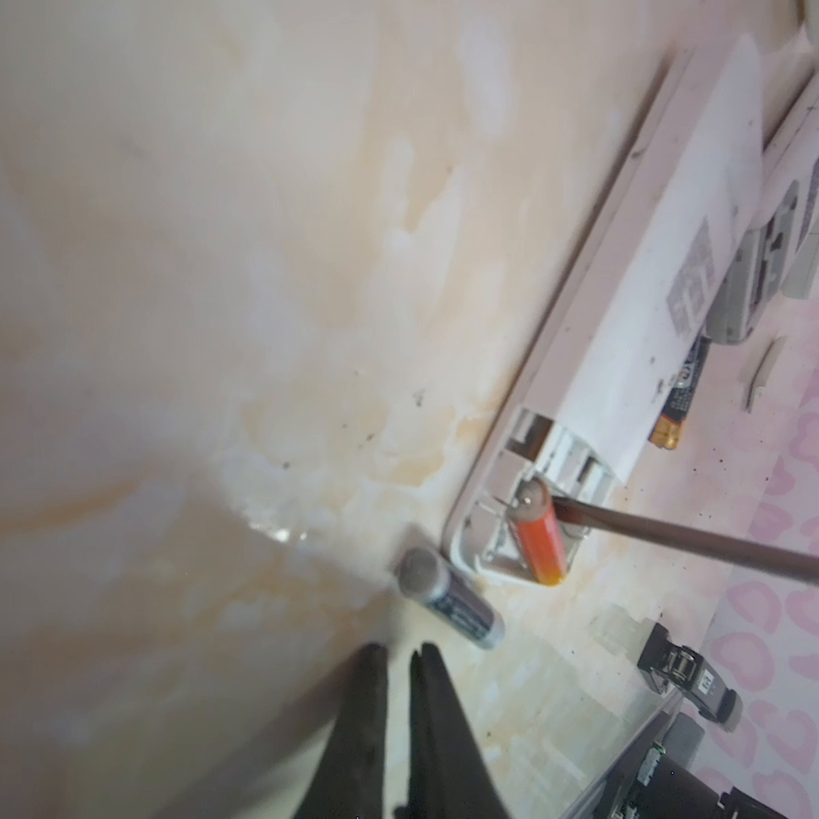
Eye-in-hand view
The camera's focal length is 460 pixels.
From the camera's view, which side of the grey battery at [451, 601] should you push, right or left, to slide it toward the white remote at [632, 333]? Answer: left
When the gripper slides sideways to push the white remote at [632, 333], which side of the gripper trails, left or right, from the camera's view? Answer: left
